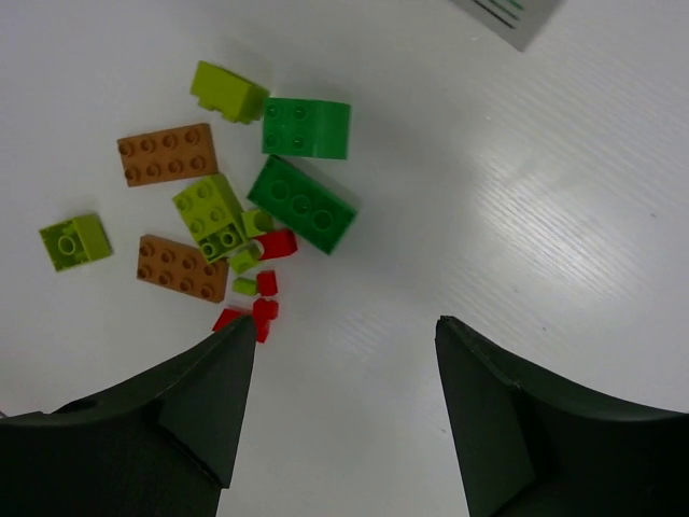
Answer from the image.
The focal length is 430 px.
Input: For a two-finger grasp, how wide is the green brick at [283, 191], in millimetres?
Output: 33 millimetres
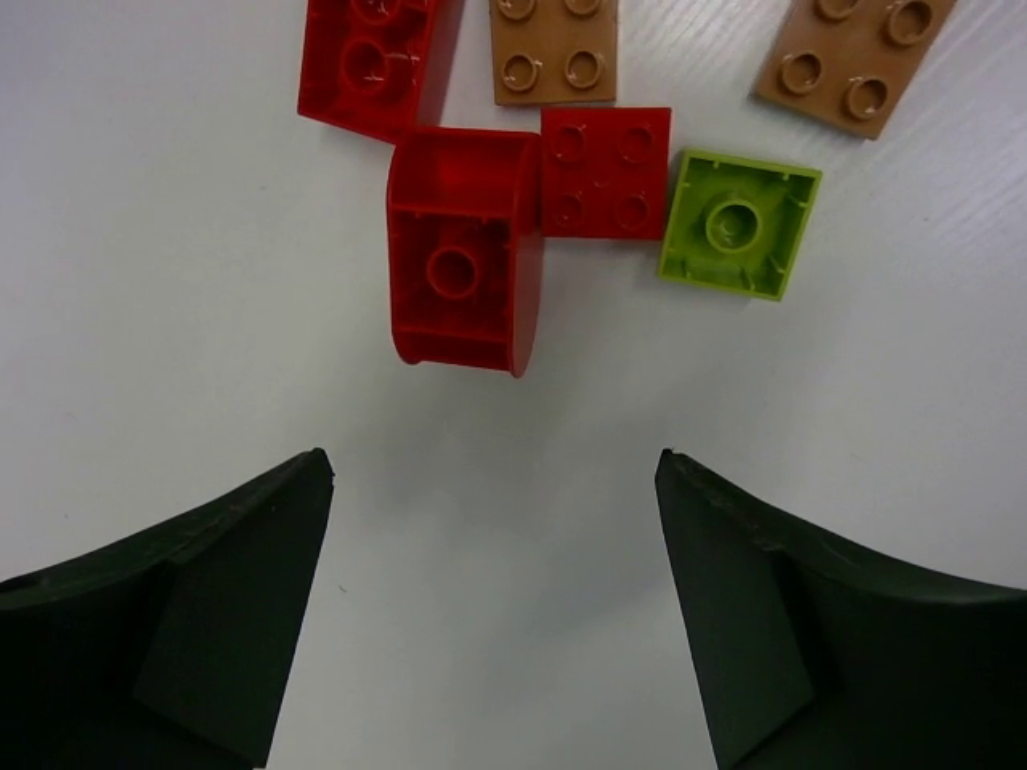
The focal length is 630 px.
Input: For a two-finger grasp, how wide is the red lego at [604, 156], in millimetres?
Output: 31 millimetres
